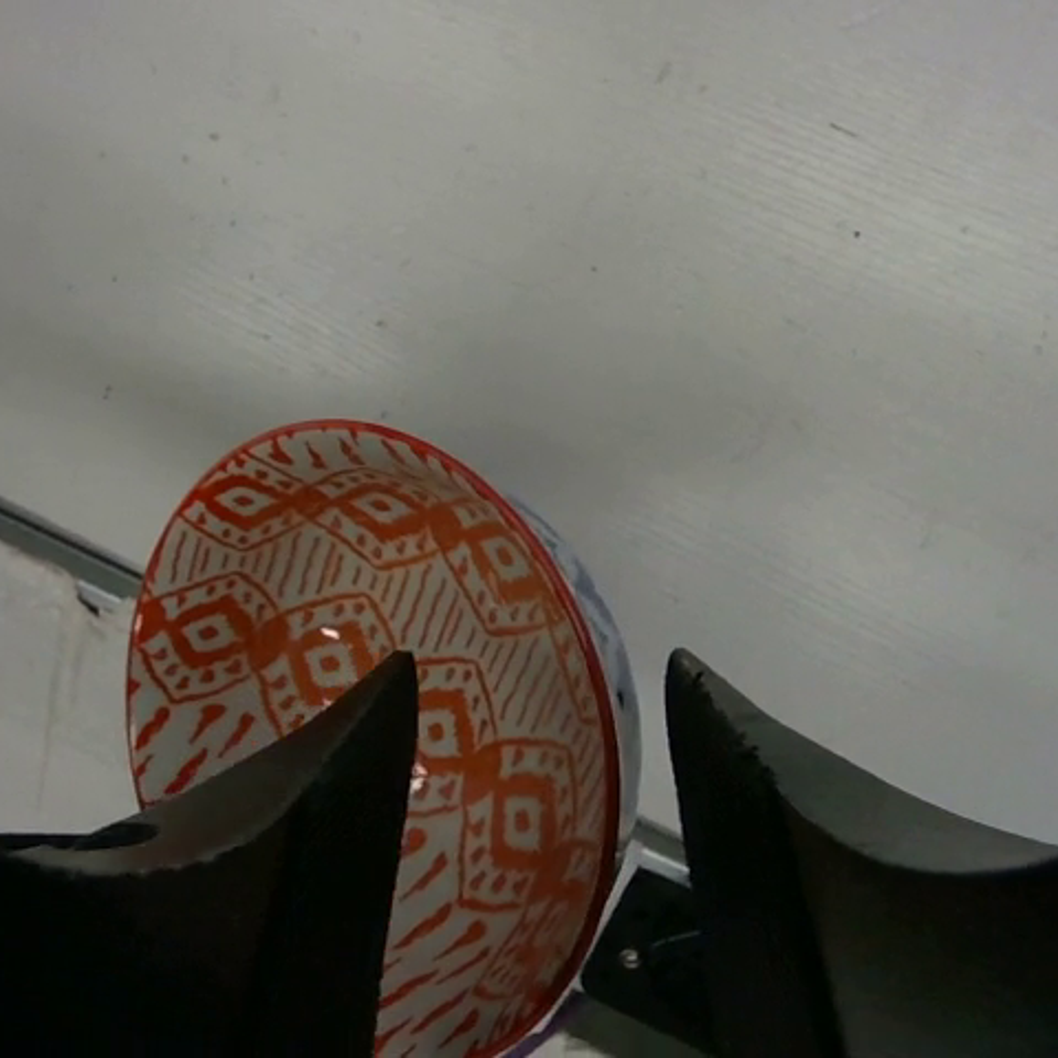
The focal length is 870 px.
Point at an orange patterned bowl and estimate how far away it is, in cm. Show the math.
Position in the image: (336, 545)
Endpoints: (182, 503), (593, 933)
Size in pixels = √((593 − 182)² + (933 − 503)²) = 595 px
Actual size ≈ 12.1 cm
Depth = focal length × actual size ÷ size in pixels = 870 × 12.1 ÷ 595 = 17.7 cm
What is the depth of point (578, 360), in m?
0.324
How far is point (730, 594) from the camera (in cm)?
33.8
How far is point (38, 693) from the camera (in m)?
0.416
